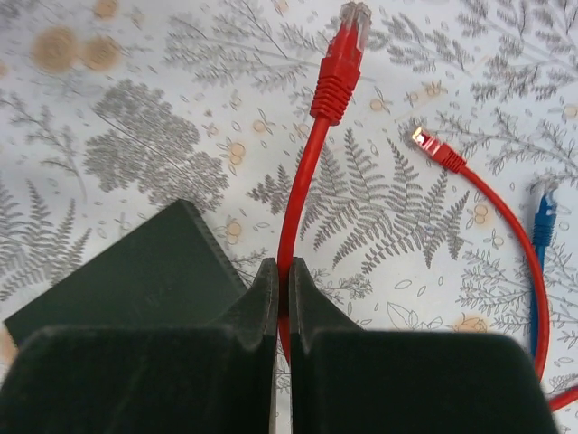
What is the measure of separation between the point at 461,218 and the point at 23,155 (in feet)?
1.133

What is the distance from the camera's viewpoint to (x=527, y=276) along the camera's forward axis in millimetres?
244

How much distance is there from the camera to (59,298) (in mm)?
250

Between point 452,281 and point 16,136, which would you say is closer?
point 452,281

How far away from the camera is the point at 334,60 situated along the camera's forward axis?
126mm

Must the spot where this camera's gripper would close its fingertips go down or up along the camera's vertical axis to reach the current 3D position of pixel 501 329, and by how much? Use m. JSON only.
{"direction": "down", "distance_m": 0.056}

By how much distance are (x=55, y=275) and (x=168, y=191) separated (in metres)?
0.113

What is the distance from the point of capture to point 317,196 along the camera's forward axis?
0.858ft

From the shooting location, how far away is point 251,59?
273 millimetres

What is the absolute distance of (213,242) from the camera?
0.251 meters

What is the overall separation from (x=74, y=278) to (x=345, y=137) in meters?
0.220

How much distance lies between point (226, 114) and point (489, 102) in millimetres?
193

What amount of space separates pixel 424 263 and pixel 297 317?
19.0 centimetres

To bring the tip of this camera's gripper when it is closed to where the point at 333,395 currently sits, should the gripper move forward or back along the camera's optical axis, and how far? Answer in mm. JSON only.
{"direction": "back", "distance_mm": 116}

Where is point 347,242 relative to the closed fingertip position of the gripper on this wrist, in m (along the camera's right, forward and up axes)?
(0.043, 0.108, 0.003)

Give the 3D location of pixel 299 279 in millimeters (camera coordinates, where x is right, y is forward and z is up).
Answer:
(3, 115, -19)

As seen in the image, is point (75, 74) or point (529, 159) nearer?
point (529, 159)

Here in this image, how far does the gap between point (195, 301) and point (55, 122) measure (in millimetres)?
191

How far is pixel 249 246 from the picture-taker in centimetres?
26.4

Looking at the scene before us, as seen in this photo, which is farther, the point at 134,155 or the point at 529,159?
the point at 134,155

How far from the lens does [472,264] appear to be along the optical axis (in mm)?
248

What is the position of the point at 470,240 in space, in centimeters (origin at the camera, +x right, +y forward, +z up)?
(12.8, 24.9, -1.4)

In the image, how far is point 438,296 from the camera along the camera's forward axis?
249 mm

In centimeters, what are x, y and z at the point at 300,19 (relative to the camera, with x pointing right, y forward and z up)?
(0.8, 27.1, 15.5)

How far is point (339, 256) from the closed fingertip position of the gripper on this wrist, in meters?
0.115
